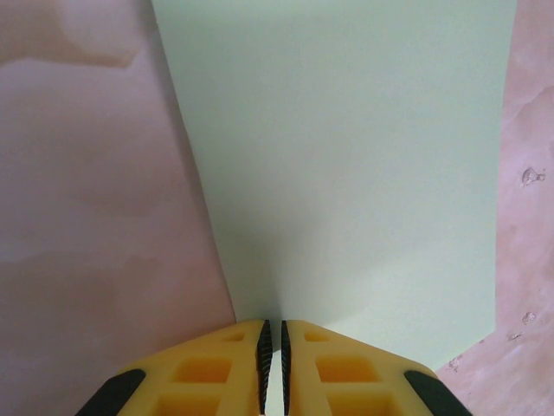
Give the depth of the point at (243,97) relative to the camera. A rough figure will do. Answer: 7 centimetres
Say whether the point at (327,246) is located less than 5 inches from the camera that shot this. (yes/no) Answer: Yes
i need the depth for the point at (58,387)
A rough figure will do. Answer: 7 centimetres
